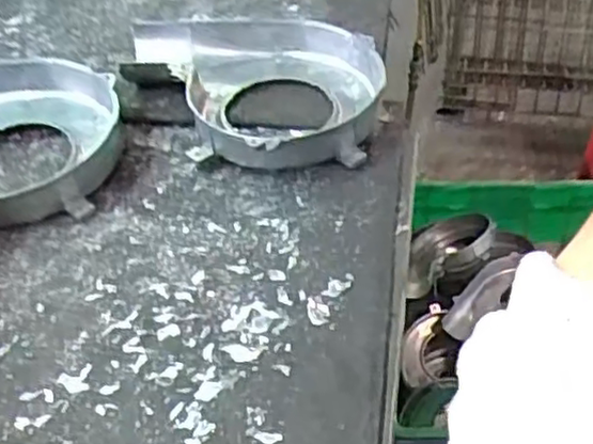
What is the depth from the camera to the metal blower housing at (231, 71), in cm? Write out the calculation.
Opposite edges: (136, 61), (383, 61)
Physical span across the line of sight ≈ 18.3 cm
Apparent span = 383 - 136 = 247 px
Focal length ≈ 750 px
Distance = focal length * physical span / apparent span = 750 * 18.3 / 247 = 55.6 cm
